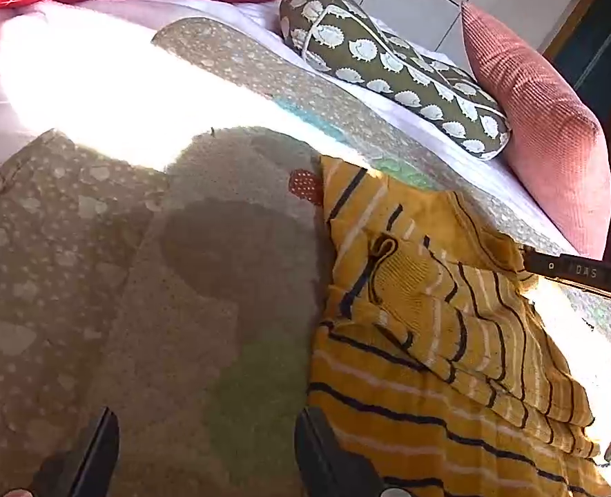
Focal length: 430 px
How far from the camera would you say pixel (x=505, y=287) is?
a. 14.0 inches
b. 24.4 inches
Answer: a
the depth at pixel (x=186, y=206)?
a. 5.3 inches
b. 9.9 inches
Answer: b
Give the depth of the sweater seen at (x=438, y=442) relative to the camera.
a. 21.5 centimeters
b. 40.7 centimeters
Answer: a
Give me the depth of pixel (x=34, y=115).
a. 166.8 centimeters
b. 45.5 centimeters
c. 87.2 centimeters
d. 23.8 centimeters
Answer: d
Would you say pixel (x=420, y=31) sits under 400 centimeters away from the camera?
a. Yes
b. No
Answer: a
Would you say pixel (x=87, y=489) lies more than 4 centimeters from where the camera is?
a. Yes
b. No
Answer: a
